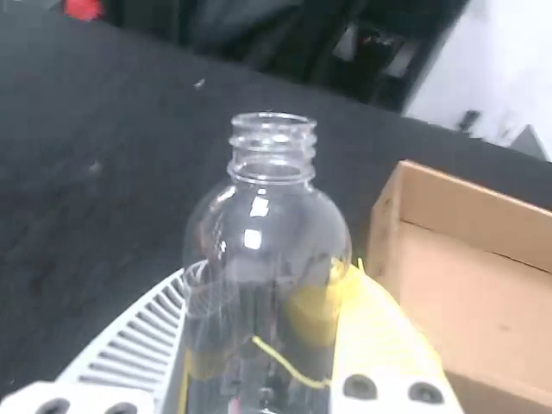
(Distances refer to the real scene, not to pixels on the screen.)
What distance separates the spot at 508,17 from the spot at 454,140? Reply in plain English.
Answer: The spot at 508,17 and the spot at 454,140 are 1212 mm apart.
Between the spot at 470,40 and the spot at 505,342, which is nearer the lens? Reply in plain English.
Answer: From the camera's viewpoint, the closer of the spot at 505,342 and the spot at 470,40 is the spot at 505,342.
Check whether the spot at 490,84 lies at a greater depth than the bottle @ 272,216.
Answer: Yes.
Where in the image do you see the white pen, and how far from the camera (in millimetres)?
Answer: I don't see the white pen anywhere in the frame.
